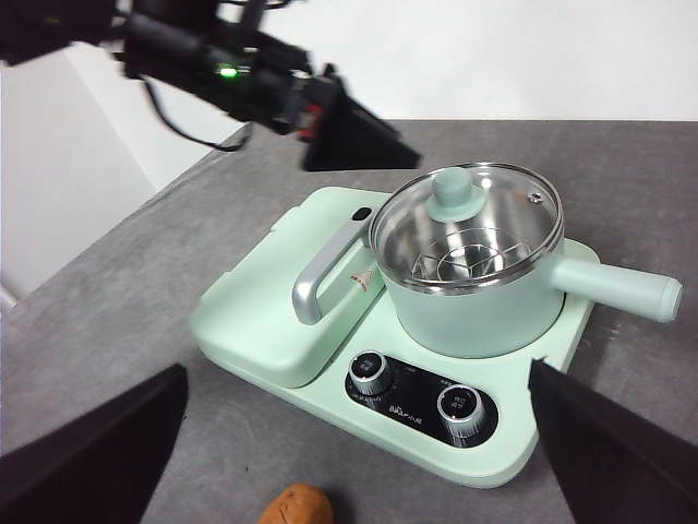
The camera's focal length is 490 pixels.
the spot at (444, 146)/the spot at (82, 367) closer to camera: The spot at (82, 367)
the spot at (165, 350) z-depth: 615mm
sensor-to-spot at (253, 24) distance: 332mm
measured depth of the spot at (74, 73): 1287mm
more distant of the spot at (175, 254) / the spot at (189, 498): The spot at (175, 254)
